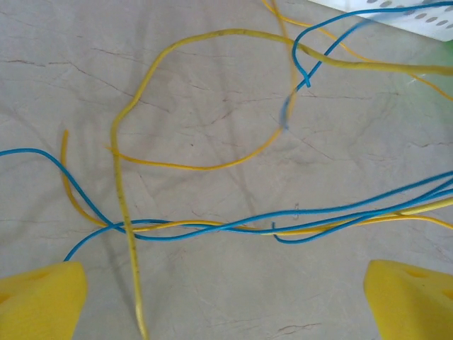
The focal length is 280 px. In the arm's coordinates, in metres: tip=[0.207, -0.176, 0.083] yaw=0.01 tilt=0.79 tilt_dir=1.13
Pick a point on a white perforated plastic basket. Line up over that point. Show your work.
White perforated plastic basket: at (433, 23)
Going straight down, the gripper lands at: (175, 261)
Error right in the image ≈ 0.228 m
Error up in the image ≈ 0.206 m
Image right, in the arm's axes = (cos(yaw), sin(yaw)) = (cos(0.01), sin(0.01)) = (1.000, 0.010)
Image up, in the arm's axes = (-sin(yaw), cos(yaw)) = (-0.010, 1.000)
Move = error right × image right + error up × image up = 0.228 × (1.000, 0.010) + 0.206 × (-0.010, 1.000) = (0.226, 0.208) m
Goal = tip + move = (0.207, -0.176) + (0.226, 0.208) = (0.433, 0.032) m
Length of the move = √(0.226² + 0.208²) = 0.307 m
Lined up before the move (within 0.02 m)? 0.307 ≥ 0.02, so no
